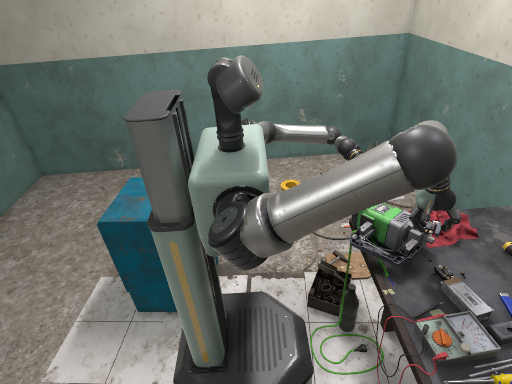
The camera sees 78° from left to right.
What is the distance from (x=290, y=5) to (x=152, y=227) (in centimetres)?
216.8

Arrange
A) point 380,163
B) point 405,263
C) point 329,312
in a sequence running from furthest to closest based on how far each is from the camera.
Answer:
1. point 329,312
2. point 405,263
3. point 380,163

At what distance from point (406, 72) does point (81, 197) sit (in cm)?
285.1

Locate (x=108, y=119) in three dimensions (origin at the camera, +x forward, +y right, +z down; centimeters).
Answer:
(274.5, -127.9, -62.9)

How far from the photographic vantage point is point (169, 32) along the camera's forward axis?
238.5cm

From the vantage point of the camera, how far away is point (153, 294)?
5.220 ft

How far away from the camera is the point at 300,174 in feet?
8.964

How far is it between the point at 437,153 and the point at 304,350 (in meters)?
1.037

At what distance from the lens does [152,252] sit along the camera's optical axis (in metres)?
1.422

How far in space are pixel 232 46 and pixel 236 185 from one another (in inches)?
82.78

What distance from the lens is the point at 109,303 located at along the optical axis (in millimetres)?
1741

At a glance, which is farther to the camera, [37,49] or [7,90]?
[7,90]

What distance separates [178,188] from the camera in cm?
74.2

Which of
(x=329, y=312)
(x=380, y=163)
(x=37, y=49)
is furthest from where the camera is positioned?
(x=37, y=49)

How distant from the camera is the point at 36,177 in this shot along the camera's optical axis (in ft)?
9.661

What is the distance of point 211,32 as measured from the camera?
7.853ft

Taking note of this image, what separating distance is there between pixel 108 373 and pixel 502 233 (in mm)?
1683

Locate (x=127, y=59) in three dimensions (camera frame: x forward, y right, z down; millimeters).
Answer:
(2480, -1007, -1038)

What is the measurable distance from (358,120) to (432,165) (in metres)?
2.537

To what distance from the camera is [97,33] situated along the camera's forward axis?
2374 mm

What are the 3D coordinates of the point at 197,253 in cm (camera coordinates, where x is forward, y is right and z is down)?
(85.4, -15.8, 16.6)

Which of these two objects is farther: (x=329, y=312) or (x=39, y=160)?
(x=39, y=160)
